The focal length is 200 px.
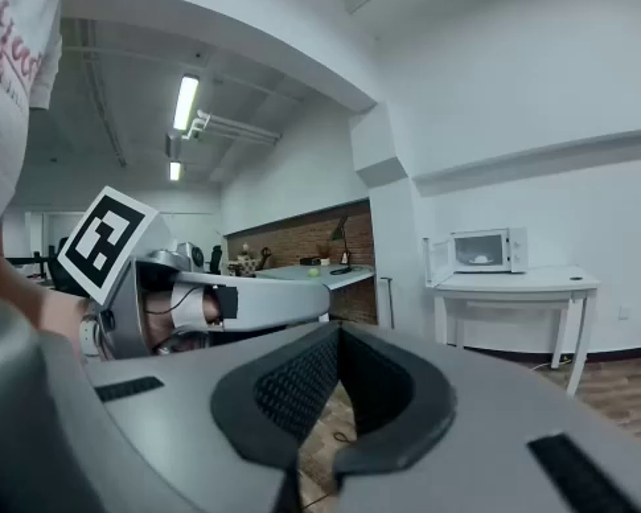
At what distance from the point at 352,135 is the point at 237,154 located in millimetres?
3708

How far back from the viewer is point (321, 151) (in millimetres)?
2248

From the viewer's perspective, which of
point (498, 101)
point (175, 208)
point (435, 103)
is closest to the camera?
point (498, 101)

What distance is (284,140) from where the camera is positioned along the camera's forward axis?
2.926 m

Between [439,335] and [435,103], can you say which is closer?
[439,335]

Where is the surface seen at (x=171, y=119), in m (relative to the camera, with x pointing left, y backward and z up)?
(2.411, -2.323, 2.003)

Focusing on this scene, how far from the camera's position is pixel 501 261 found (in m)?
0.876

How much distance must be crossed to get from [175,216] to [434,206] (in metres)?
6.540

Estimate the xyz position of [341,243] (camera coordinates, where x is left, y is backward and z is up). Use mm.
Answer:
(-247, -2338, 146)

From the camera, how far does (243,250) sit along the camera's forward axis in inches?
176.82

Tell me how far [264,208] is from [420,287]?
3.007 m

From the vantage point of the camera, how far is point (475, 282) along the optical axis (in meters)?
0.860

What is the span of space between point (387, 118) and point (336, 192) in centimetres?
98.7

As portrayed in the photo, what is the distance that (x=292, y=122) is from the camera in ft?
8.945

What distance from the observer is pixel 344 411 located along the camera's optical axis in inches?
43.70

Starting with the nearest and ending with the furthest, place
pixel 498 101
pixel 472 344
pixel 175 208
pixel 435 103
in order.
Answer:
1. pixel 498 101
2. pixel 435 103
3. pixel 472 344
4. pixel 175 208

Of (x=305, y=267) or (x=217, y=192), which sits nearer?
(x=305, y=267)

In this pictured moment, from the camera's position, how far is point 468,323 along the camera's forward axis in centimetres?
132.9

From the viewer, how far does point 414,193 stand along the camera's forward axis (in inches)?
55.43

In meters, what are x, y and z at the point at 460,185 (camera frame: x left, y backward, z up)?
(-1.068, -1.235, 0.519)

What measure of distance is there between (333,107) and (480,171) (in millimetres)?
1836

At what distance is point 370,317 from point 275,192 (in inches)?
95.97
